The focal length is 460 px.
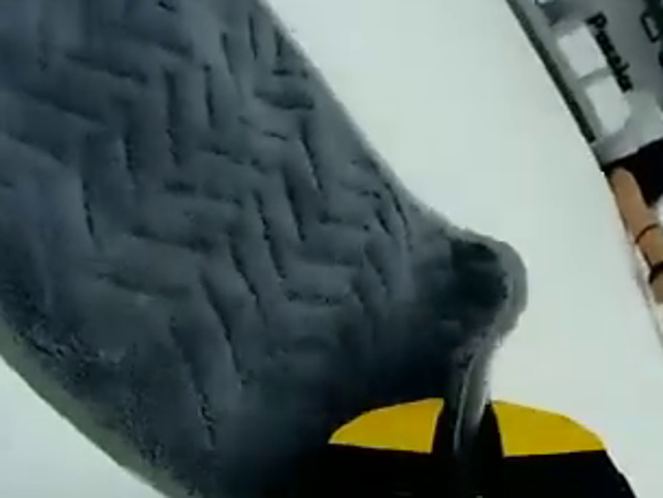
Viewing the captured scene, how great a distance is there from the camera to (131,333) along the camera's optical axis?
0.107 metres

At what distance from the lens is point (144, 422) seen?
0.099 m

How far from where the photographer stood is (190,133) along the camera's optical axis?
0.138 metres

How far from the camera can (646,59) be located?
199.3cm

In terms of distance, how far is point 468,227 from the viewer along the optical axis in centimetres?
27.8

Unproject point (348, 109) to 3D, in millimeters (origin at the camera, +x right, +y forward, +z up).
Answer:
(7, 226, 70)

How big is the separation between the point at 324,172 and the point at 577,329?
309mm

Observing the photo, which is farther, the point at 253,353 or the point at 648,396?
the point at 648,396

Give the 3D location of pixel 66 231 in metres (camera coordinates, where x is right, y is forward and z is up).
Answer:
(-0.069, 0.103, 0.002)

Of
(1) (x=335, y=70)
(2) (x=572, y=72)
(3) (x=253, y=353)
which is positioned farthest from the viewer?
(2) (x=572, y=72)

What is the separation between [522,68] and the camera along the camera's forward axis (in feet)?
1.998

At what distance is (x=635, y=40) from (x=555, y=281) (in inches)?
97.40

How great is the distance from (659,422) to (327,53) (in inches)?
25.96

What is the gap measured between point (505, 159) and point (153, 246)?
13.21 inches

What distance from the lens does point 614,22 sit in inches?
77.05

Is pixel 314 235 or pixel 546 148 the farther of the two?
pixel 546 148

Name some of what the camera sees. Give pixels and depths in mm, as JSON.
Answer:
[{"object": "towel", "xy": [127, 151], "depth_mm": 122}, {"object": "table", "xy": [453, 64], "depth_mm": 372}]

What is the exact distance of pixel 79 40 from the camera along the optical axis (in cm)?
11.2
